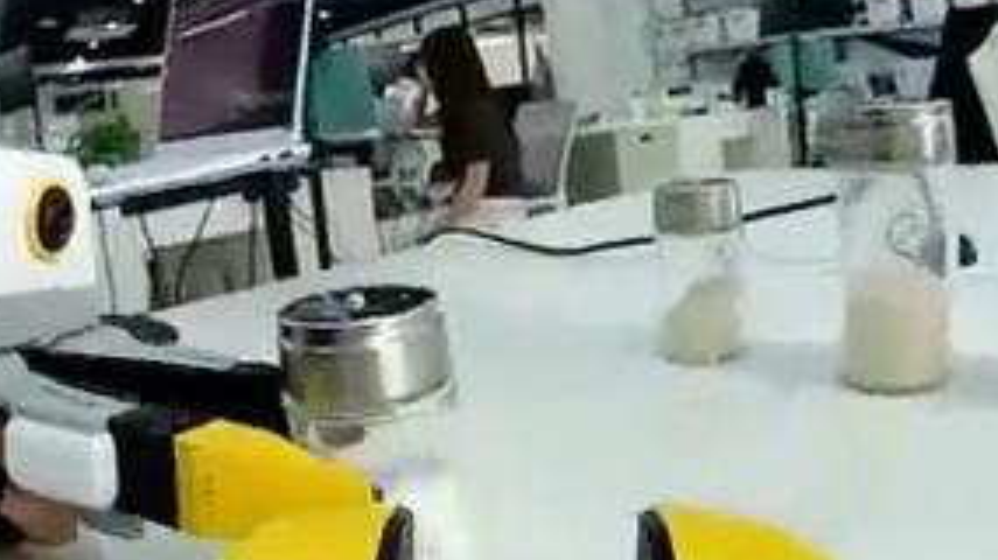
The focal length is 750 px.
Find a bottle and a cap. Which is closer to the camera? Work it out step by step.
Bottle: pixel (691, 211), depth ≈ 35.4 cm
Cap: pixel (365, 351), depth ≈ 17.3 cm
Comparison: 17.3 < 35.4
Closer: cap
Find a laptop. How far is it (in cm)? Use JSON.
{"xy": [239, 22], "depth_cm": 84.5}
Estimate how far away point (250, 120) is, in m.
0.804
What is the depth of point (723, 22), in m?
5.567
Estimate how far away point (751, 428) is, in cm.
27.9
